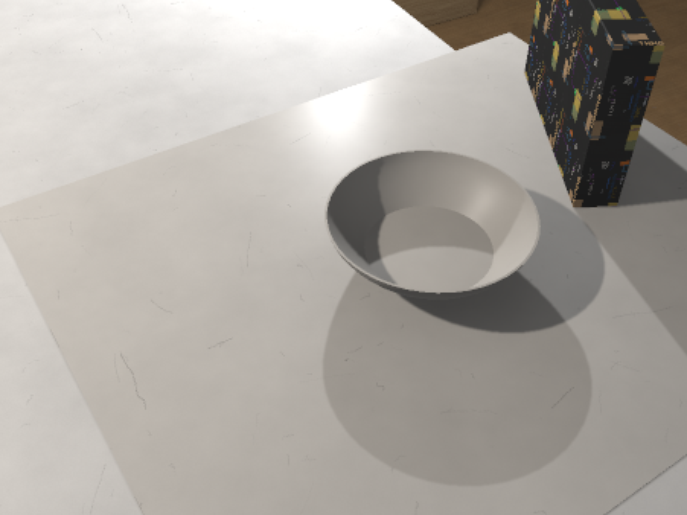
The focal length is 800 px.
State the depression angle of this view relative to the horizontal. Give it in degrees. 44 deg.
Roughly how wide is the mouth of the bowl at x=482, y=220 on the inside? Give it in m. 0.139 metres.
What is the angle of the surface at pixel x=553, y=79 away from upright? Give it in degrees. 0 deg.
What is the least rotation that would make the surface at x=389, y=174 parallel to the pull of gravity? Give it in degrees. 37 deg.
